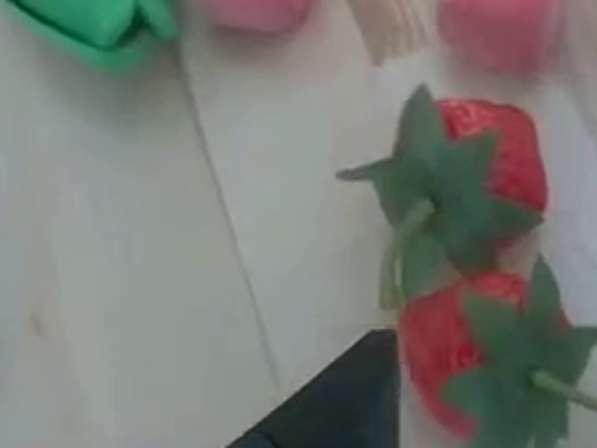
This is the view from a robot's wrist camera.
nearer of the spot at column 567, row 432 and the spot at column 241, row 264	the spot at column 567, row 432
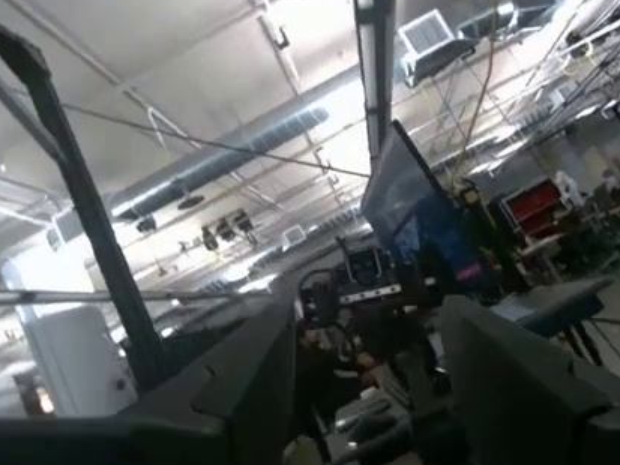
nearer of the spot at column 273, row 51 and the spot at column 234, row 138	the spot at column 273, row 51
